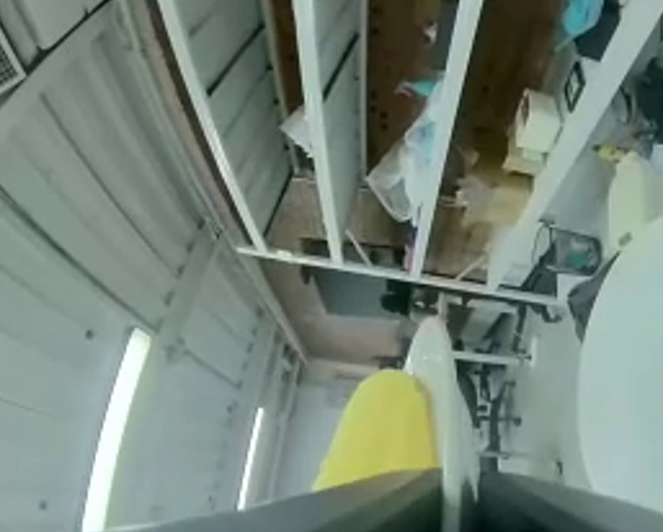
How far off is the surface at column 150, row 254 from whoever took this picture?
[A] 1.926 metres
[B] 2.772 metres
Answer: B
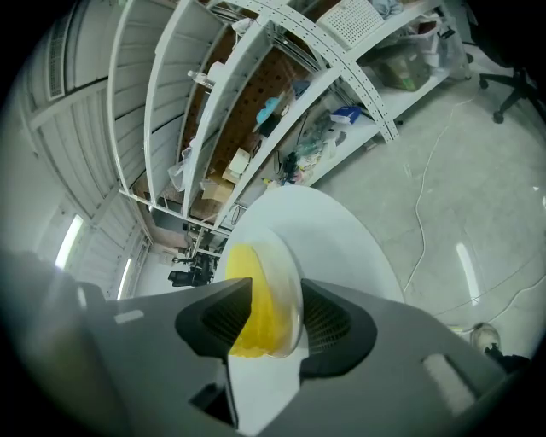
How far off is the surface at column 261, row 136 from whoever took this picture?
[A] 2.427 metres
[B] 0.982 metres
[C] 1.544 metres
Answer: B
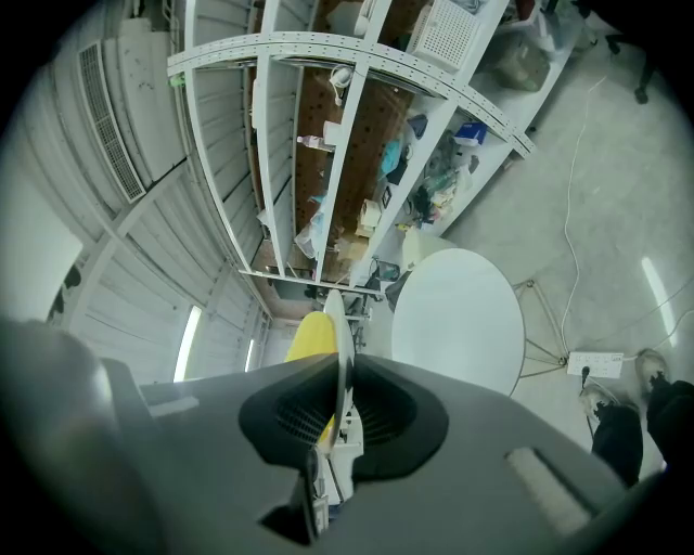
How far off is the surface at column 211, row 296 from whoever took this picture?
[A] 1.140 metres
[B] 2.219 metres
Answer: B
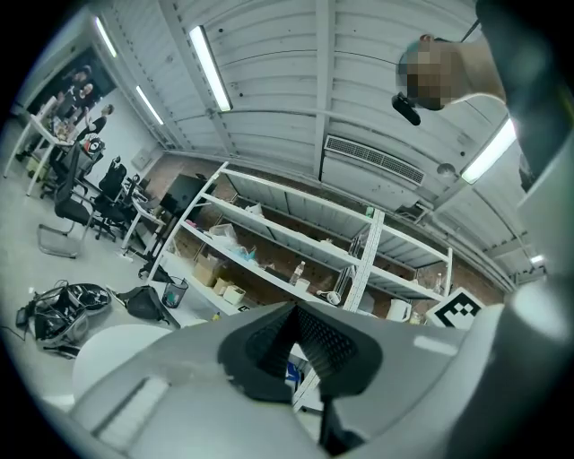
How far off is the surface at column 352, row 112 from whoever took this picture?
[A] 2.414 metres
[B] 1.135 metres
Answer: B
